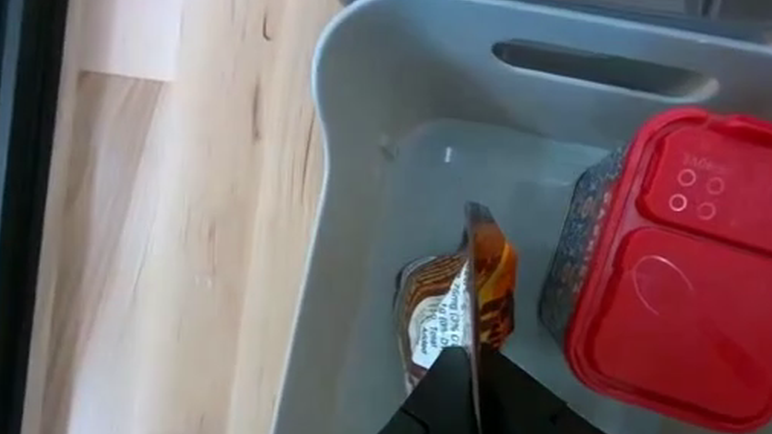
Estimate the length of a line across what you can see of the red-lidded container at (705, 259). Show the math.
Real size: about 6.5 cm
Edge pixels: (650, 411), (745, 117)
Size in pixels = sqrt((745 - 650)^2 + (411 - 117)^2) = 309 px
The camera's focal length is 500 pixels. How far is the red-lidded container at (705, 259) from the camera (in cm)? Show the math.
Depth = focal length * real size / size in pixels = 500 * 6.5 / 309 = 10.5 cm
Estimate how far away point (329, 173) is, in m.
0.139
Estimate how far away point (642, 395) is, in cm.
10.8
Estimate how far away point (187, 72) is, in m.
0.206
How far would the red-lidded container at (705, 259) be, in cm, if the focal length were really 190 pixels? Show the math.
Depth = focal length * real size / size in pixels = 190 * 6.5 / 309 = 4.0 cm
